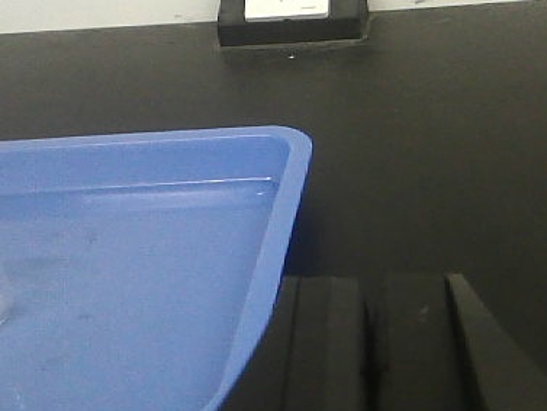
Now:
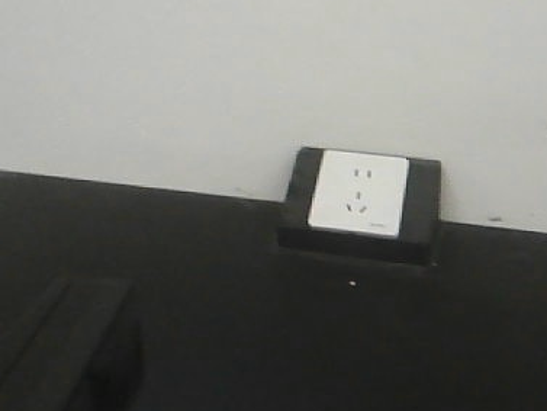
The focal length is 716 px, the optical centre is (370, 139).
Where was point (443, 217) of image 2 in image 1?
[371, 7]
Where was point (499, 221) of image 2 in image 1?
[424, 1]
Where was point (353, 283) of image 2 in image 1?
[292, 57]
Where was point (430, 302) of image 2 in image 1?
[364, 58]
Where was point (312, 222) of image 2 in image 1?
[249, 15]
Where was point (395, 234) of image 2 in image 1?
[325, 12]
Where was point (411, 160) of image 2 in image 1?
out of view
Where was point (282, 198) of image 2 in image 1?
[218, 11]
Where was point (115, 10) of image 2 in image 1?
out of view
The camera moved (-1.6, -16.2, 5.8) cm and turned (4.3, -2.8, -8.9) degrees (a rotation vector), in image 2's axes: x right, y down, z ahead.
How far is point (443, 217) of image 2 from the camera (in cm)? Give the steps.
Same point in image 1: (371, 7)
Lens distortion: small
Corrected for the turn = (371, 7) rotated by (-4.3, 2.8, 8.9) degrees = (422, 66)
Shift in y = 66 − 217 = -151 px
Pixels from centre = 66 − 139 = -73 px
Depth = (focal length × move down − pixels from centre × move ahead) ÷ shift = (716 × (-16.2) − (-73) × 5.8) ÷ (-151) = (-11599.2 − (-423.4)) ÷ (-151) = -11175.8 ÷ (-151) = 74.0 cm
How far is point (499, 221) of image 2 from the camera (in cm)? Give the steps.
Same point in image 1: (424, 1)
Lens distortion: small
Corrected for the turn = (424, 1) rotated by (-4.3, 2.8, 8.9) degrees = (475, 68)
Shift in y = 68 − 221 = -153 px
Pixels from centre = 68 − 139 = -71 px
Depth = (focal length × move down − pixels from centre × move ahead) ÷ shift = (716 × (-16.2) − (-71) × 5.8) ÷ (-153) = (-11599.2 − (-411.8)) ÷ (-153) = -11187.4 ÷ (-153) = 73.1 cm
